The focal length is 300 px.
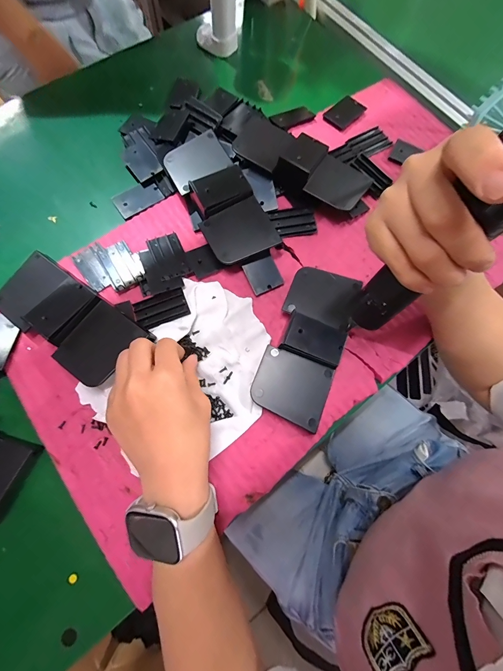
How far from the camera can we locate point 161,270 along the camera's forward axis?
0.326 meters

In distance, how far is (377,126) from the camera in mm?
423

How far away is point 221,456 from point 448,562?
7.54 inches

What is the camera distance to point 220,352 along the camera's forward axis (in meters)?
0.311

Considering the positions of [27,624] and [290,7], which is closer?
[27,624]

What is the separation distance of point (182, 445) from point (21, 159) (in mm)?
411

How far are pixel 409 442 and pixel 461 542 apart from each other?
0.289m

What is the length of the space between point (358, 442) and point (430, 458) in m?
0.114

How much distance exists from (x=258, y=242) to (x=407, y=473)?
1.224 feet

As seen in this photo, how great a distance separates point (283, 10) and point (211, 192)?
43.7 centimetres

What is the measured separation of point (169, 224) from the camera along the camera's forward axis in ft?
1.174

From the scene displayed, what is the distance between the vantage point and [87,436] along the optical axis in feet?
0.935

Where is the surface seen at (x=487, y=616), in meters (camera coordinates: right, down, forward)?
(0.135, 0.162, 0.176)

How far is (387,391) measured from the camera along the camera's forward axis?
1.799 ft

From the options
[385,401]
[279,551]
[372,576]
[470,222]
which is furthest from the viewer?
[385,401]

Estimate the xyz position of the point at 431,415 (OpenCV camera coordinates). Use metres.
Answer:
(0.312, 0.140, 0.531)

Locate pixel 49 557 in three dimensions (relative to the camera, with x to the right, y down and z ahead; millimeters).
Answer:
(-224, 246, 331)

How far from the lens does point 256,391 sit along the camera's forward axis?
0.290m

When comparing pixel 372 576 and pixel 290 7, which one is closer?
pixel 372 576

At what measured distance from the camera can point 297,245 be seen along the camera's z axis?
0.354 metres

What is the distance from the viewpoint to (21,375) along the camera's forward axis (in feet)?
0.966

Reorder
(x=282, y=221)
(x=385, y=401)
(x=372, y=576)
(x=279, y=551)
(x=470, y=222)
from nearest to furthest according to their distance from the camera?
1. (x=470, y=222)
2. (x=372, y=576)
3. (x=282, y=221)
4. (x=279, y=551)
5. (x=385, y=401)
